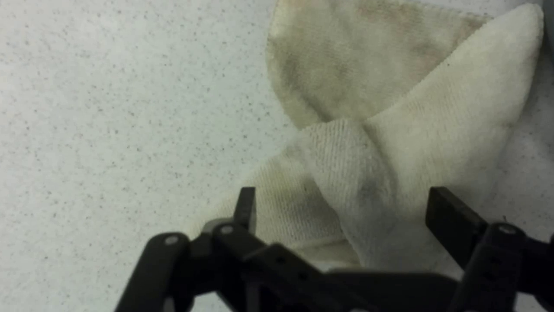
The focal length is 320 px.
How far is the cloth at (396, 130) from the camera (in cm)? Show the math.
Real span: about 13.1 cm
Edges: (271, 80), (493, 170)
Span in the image = sqrt((493 - 271)^2 + (170 - 80)^2) = 240 px
Depth = focal length * real span / span in the image = 320 * 13.1 / 240 = 17.5 cm
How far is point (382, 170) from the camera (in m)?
0.171
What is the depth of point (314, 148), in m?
0.170
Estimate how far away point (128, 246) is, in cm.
23.0
